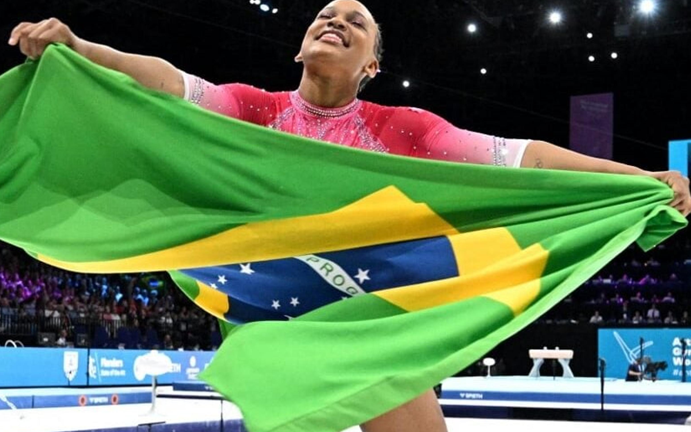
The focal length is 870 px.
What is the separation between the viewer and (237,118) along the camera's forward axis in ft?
6.91

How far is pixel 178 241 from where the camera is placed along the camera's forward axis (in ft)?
6.46

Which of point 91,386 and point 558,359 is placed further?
point 558,359

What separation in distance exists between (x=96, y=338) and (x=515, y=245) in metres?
10.4

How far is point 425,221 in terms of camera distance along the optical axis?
1945 millimetres

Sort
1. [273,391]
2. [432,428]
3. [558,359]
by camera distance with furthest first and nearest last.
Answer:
1. [558,359]
2. [432,428]
3. [273,391]

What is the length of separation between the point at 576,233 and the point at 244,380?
843mm

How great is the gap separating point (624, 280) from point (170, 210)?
638 inches

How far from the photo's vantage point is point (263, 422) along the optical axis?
1.39m

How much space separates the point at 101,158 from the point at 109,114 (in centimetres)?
10

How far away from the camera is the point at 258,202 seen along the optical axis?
1.95m

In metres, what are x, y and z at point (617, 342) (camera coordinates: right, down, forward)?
(4.02, 1.87, 13.10)

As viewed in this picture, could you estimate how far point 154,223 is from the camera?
1.99 m

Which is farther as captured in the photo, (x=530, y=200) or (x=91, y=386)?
(x=91, y=386)

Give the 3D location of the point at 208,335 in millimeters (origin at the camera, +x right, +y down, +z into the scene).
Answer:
(-2238, 1954, 14248)

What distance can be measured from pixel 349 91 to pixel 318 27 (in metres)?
0.17

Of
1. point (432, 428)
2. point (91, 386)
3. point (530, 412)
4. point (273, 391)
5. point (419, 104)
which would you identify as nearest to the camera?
point (273, 391)

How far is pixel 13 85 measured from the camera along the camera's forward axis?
2.10m

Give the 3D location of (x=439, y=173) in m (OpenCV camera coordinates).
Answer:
(0.21, -0.10, 1.96)

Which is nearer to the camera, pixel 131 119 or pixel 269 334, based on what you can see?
pixel 269 334

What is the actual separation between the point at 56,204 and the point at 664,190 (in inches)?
56.3

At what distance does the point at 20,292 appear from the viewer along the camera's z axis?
1350 centimetres

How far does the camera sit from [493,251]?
1887 mm
